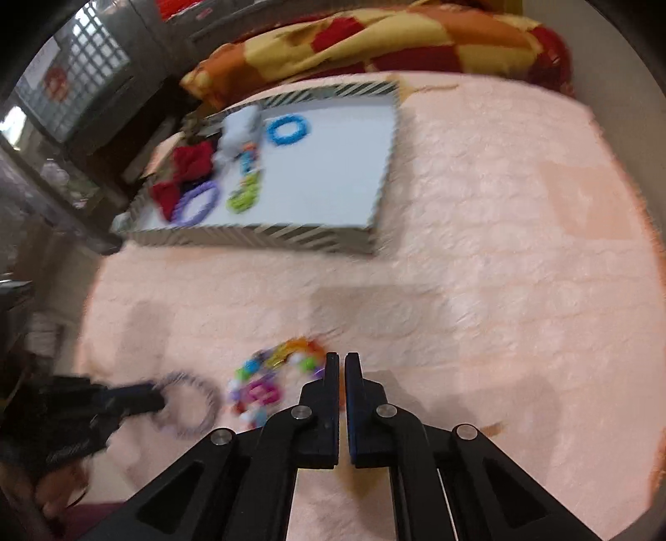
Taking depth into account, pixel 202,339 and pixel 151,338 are 7.6 cm apart.
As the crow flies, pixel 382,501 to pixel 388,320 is 12.0 cm.
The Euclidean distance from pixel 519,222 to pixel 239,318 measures 23.7 cm.
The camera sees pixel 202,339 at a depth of 18.9 cm.
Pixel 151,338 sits 20.6 cm from the camera.
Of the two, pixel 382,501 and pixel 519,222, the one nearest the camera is pixel 382,501.
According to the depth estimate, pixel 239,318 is 18.8 cm from the camera.
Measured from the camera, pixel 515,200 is 17.0 cm away.
